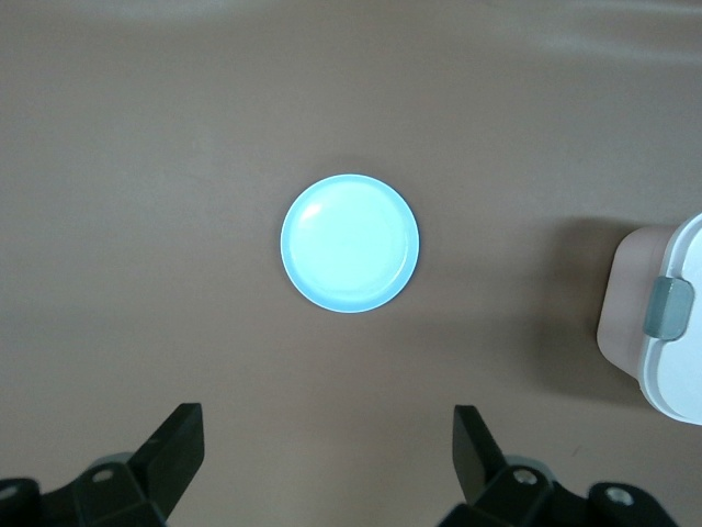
### What depth would a depth sensor at the camera report for the blue plate? (in mm)
585 mm

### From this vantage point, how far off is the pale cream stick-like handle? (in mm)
No pale cream stick-like handle in this image

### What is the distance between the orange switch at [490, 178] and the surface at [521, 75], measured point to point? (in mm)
No orange switch in this image

